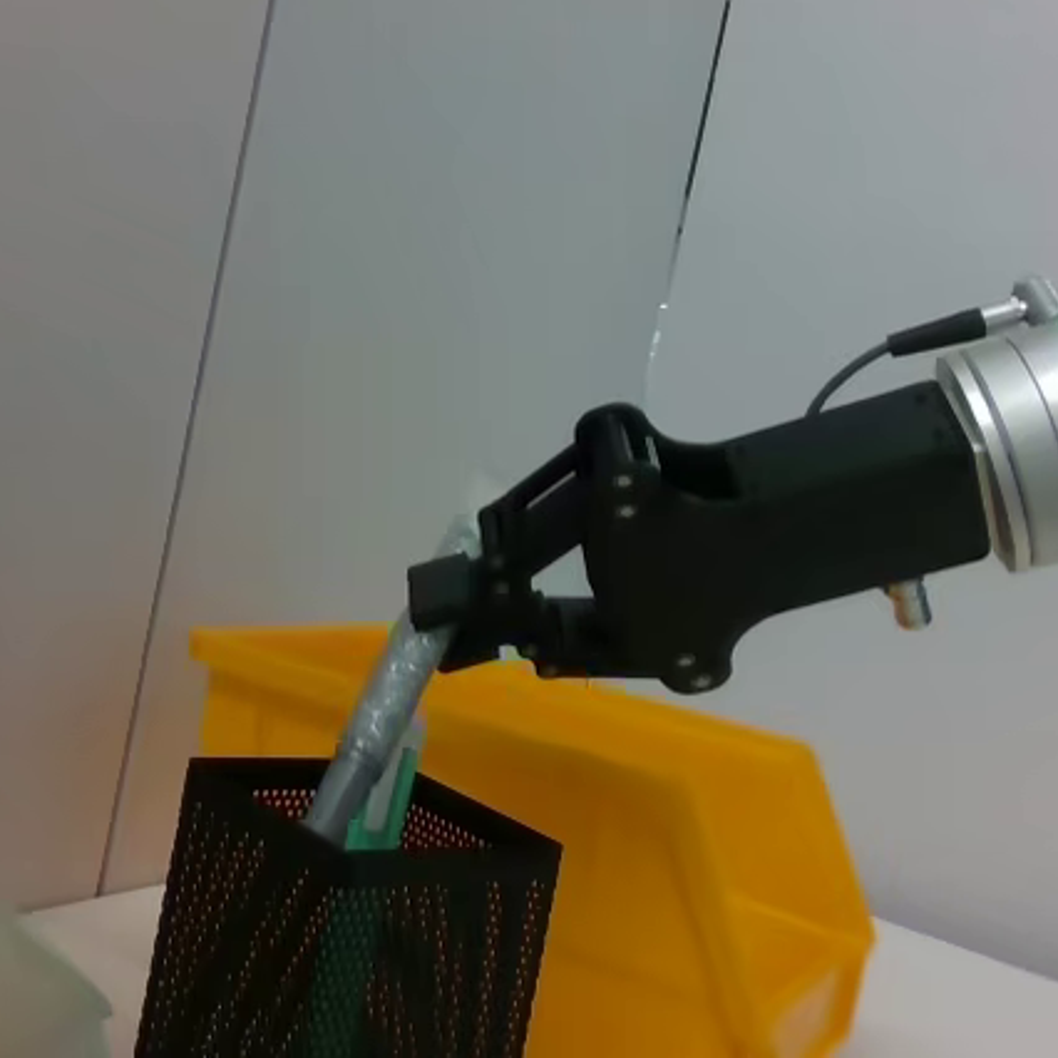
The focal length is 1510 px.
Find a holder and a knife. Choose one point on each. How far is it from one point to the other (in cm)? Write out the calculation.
Holder: at (348, 937), depth ≈ 35.0 cm
Knife: at (383, 736), depth ≈ 40.1 cm
Difference across the image ≈ 3.8 cm
Depth difference = 40.1 − 35.0 = 5.1 cm
Distance = √(difference across the image² + depth difference²) = √(3.8² + 5.1²) = 6.4 cm
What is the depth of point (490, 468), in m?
0.80
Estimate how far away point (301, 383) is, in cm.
64.7
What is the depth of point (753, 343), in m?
0.90
